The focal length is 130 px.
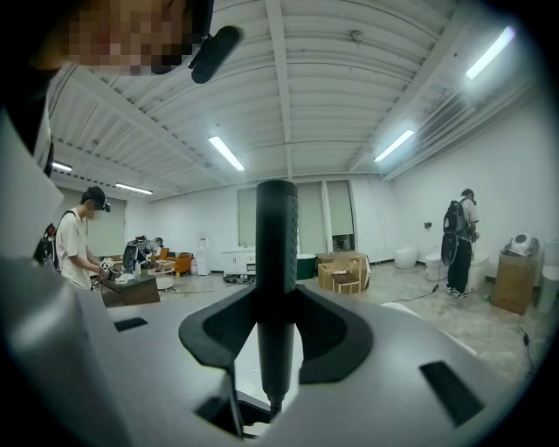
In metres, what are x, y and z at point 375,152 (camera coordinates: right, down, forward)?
(2.372, -1.713, 2.626)

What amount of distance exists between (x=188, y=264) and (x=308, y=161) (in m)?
4.87

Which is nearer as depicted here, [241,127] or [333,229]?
[241,127]

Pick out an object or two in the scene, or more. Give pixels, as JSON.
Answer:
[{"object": "person", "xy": [74, 240]}, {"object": "table", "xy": [131, 290]}]

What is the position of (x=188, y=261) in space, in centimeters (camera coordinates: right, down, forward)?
(-300.3, 132.0, 380.2)

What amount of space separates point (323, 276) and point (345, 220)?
2201 millimetres

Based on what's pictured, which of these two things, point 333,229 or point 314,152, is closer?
point 314,152

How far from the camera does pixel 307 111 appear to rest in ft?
5.54

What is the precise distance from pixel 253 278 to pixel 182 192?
3905mm

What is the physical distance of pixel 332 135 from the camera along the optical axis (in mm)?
2278

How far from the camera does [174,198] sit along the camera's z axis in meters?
4.34

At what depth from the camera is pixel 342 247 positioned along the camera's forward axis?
12.449ft

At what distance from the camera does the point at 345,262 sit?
2.28m

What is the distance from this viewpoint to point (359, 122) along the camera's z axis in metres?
1.83

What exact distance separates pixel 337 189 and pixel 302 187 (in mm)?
1101

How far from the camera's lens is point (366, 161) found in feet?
10.40

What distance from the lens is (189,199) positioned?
4.25 metres

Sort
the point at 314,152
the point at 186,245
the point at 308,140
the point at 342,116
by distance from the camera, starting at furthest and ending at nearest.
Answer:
the point at 186,245 → the point at 314,152 → the point at 308,140 → the point at 342,116
